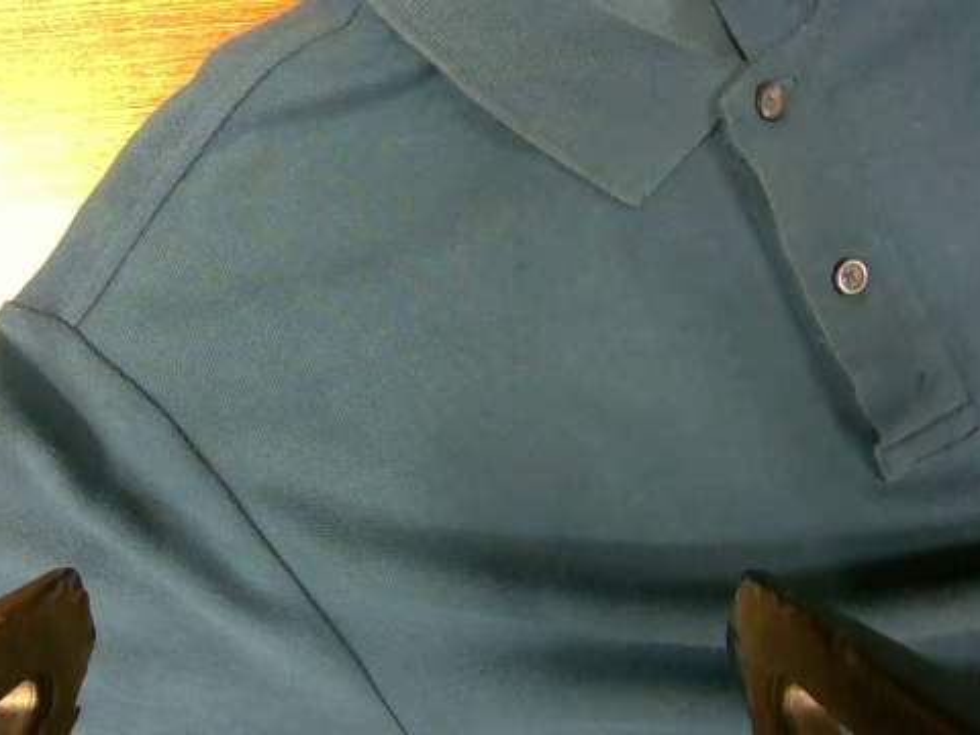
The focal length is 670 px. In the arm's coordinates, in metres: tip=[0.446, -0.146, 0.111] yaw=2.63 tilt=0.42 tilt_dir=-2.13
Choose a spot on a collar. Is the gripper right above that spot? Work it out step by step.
Collar: pixel (599, 72)
Spot straight below the gripper: (404, 457)
Gap right in the picture ≈ 0.061 m
Gap up in the picture ≈ 0.122 m
Picture right, in the arm's axes = (cos(yaw), sin(yaw)) = (cos(2.63), sin(2.63)) = (-0.872, 0.490)
Picture up, in the arm's axes = (-sin(yaw), cos(yaw)) = (-0.490, -0.872)
Move = gap right × picture right + gap up × picture up = 0.061 × (-0.872, 0.490) + 0.122 × (-0.490, -0.872) = (-0.113, -0.076) m
Target = tip + move = (0.446, -0.146) + (-0.113, -0.076) = (0.333, -0.222) m
Distance to move = √((-0.113)² + (-0.076)²) = 0.136 m
Lined up (within 0.02 m)? 0.136 ≥ 0.02, so no
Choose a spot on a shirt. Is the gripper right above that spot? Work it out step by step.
Shirt: pixel (533, 319)
Spot straight below the gripper: (404, 457)
Gap right in the picture ≈ 0.041 m
Gap up in the picture ≈ 0.045 m
Picture right, in the arm's axes = (cos(yaw), sin(yaw)) = (cos(2.63), sin(2.63)) = (-0.872, 0.490)
Picture up, in the arm's axes = (-sin(yaw), cos(yaw)) = (-0.490, -0.872)
Move = gap right × picture right + gap up × picture up = 0.041 × (-0.872, 0.490) + 0.045 × (-0.490, -0.872) = (-0.058, -0.019) m
Target = tip + move = (0.446, -0.146) + (-0.058, -0.019) = (0.388, -0.165) m
Distance to move = √((-0.058)² + (-0.019)²) = 0.061 m
Lined up (within 0.02 m)? 0.061 ≥ 0.02, so no
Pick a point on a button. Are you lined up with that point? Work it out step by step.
Button: pixel (852, 272)
Spot straight below the gripper: (404, 457)
Gap right in the picture ≈ 0.143 m
Gap up in the picture ≈ 0.061 m
Picture right, in the arm's axes = (cos(yaw), sin(yaw)) = (cos(2.63), sin(2.63)) = (-0.872, 0.490)
Picture up, in the arm's axes = (-sin(yaw), cos(yaw)) = (-0.490, -0.872)
Move = gap right × picture right + gap up × picture up = 0.143 × (-0.872, 0.490) + 0.061 × (-0.490, -0.872) = (-0.155, 0.017) m
Target = tip + move = (0.446, -0.146) + (-0.155, 0.017) = (0.291, -0.129) m
Distance to move = √((-0.155)² + 0.017²) = 0.156 m
Lined up (within 0.02 m)? 0.156 ≥ 0.02, so no
